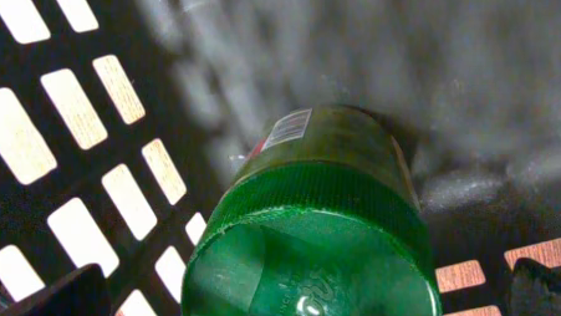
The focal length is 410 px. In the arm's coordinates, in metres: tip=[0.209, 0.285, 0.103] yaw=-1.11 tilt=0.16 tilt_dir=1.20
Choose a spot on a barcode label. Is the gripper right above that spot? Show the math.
Barcode label: at (289, 131)
Going straight down, the gripper lands at: (308, 278)
Error right in the picture ≈ -0.013 m
Error up in the picture ≈ 0.021 m
Picture right, in the arm's axes = (cos(yaw), sin(yaw)) = (cos(-1.11), sin(-1.11)) = (0.445, -0.896)
Picture up, in the arm's axes = (-sin(yaw), cos(yaw)) = (0.896, 0.445)
Move = error right × picture right + error up × picture up = -0.013 × (0.445, -0.896) + 0.021 × (0.896, 0.445) = (0.013, 0.021) m
New position = tip + move = (0.209, 0.285) + (0.013, 0.021) = (0.222, 0.306) m
Distance to move = √(0.013² + 0.021²) = 0.025 m
Lined up (within 0.02 m)? 0.025 ≥ 0.02, so no
